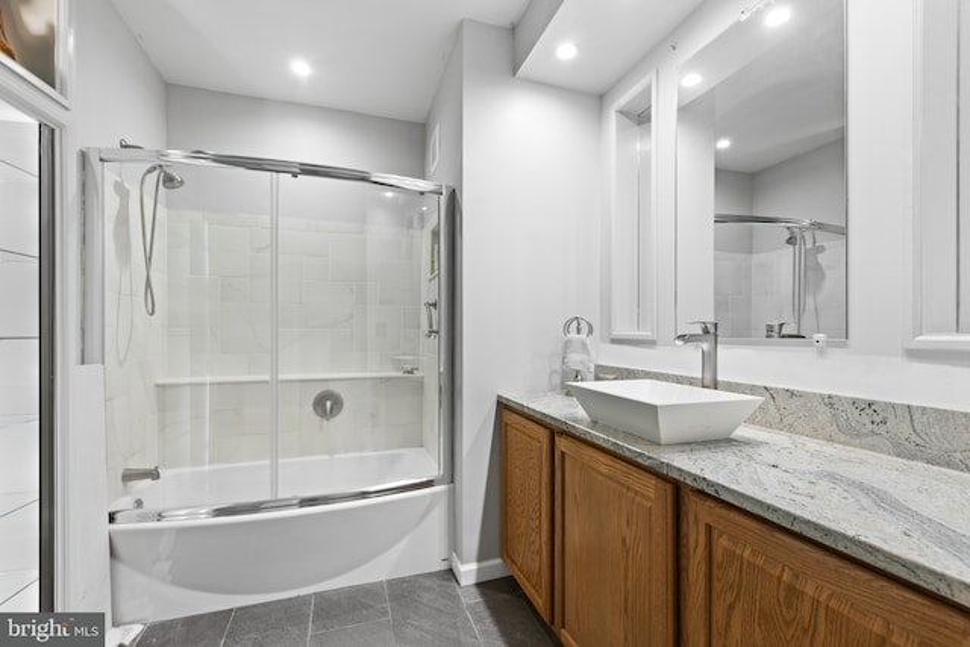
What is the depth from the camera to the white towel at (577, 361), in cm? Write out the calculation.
Opposite edges: (574, 333), (574, 381)
Actual size across the line of sight ~ 22.9 cm
Apparent size = 381 - 333 = 48 px
Focal length ~ 420 px
Depth = focal length * actual size / apparent size = 420 * 22.9 / 48 = 200.4 cm
